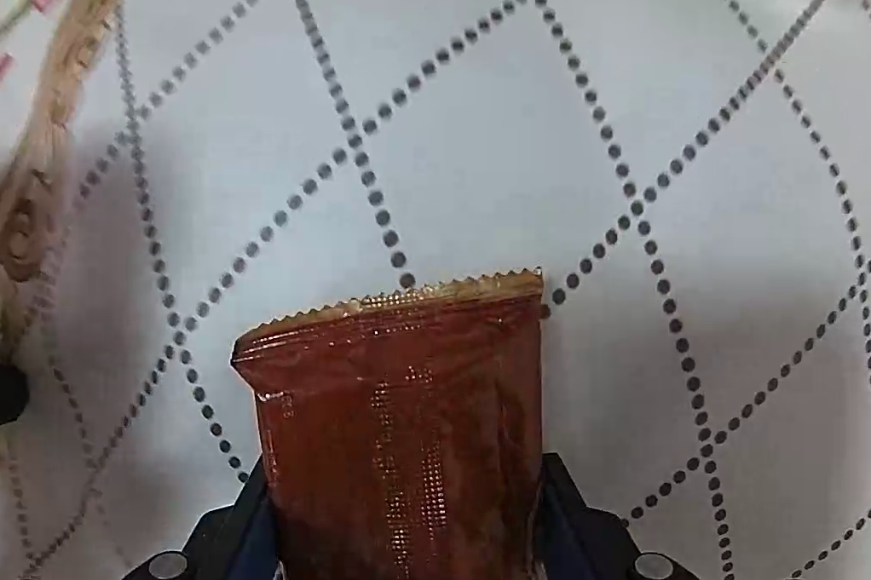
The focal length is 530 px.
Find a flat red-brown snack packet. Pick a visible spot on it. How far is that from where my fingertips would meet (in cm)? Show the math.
Where the fingertips would meet: at (414, 474), depth ≈ 12.9 cm
Flat red-brown snack packet: at (403, 465), depth ≈ 9.6 cm
Forward = object depth - fingertip depth = 9.6 - 12.9 = -3.3 cm
Right of the fingertips ≈ -0.2 cm
Down from the fingertips ≈ -1.1 cm
Straight-line distance = √(forward² + right² + down²) = √((-3.3)² + (-0.2)² + (-1.1)²) = 3.5 cm
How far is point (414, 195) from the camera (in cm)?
10.2
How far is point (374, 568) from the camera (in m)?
0.096
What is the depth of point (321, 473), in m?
0.096
